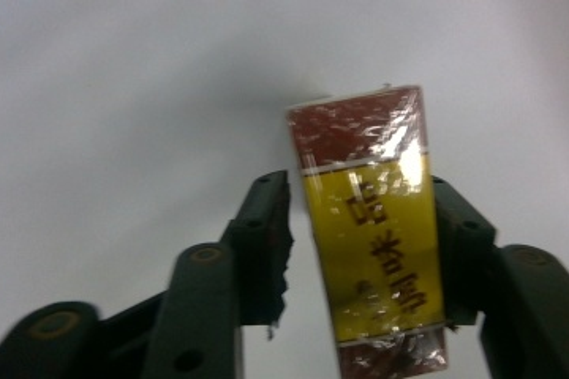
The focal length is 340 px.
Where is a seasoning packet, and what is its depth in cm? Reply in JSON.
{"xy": [359, 133], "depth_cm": 7.7}
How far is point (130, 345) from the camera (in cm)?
6.3
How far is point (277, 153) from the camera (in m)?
0.179
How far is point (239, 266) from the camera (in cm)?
7.7
